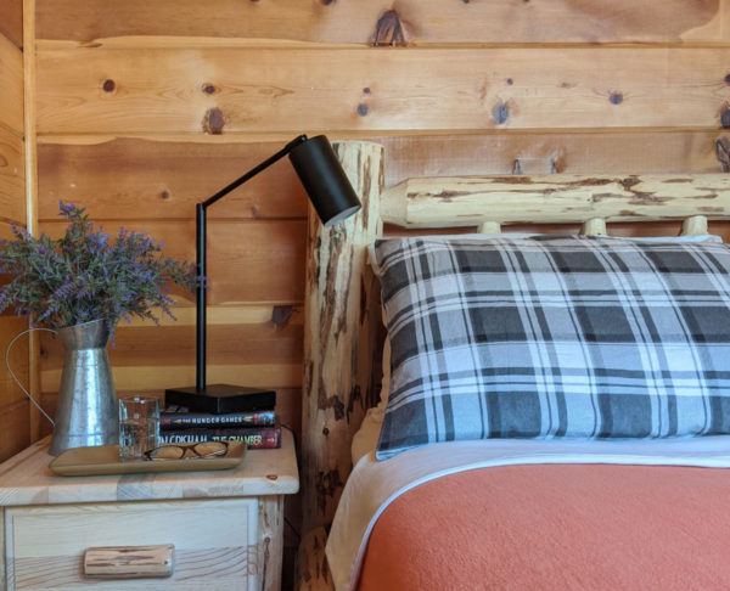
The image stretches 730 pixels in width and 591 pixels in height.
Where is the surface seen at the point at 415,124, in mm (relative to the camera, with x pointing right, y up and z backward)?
(119, 402, -1503)

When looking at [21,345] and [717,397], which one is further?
[21,345]

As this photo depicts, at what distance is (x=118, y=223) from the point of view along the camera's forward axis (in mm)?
1489

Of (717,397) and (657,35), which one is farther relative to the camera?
(657,35)

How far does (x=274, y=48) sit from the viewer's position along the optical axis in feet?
4.86

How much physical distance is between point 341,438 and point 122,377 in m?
0.56

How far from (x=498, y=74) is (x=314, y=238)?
602 mm

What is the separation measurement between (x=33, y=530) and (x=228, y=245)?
738 millimetres

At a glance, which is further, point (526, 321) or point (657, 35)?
point (657, 35)

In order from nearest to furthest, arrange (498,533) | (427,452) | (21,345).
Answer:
(498,533) < (427,452) < (21,345)

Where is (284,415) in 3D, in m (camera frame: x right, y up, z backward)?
(-0.19, -0.29, -1.53)

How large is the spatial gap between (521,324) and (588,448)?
0.72ft

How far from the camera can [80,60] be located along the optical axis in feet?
4.81

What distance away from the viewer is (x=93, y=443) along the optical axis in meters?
1.16

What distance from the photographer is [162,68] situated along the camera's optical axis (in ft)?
4.84

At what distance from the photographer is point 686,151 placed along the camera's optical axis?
5.07 feet

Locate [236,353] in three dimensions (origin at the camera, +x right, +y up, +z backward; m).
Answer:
(-0.31, -0.14, -1.52)

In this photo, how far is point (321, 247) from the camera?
4.41ft

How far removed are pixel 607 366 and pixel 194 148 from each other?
1.03 meters

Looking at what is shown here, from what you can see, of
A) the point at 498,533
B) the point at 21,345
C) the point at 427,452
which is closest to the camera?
the point at 498,533

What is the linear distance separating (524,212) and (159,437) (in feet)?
2.91

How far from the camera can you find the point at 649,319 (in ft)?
3.42

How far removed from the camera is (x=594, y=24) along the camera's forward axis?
151 cm
